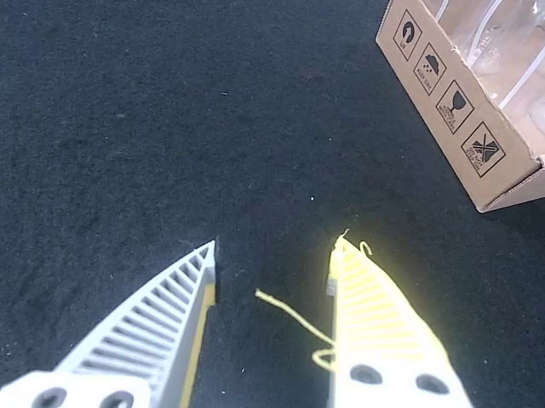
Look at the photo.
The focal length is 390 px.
<question>Find the depth of the spot at pixel (212, 133). Roughly is fine. Spell it out.</question>
<answer>Ten inches.</answer>
<question>What's the distance from my viewpoint to the spot at pixel (101, 201)? Roughly is fine. Spell it out.</question>
<answer>Nine inches.</answer>
<question>From where this photo was taken, how far away is the spot at pixel (504, 267)? Roughly is fine. Spell it out.</question>
<answer>Eight inches.</answer>
<question>Am I right that the spot at pixel (261, 208) is closer to the camera than the spot at pixel (306, 322), or not? Answer yes or no.</question>
<answer>No.</answer>
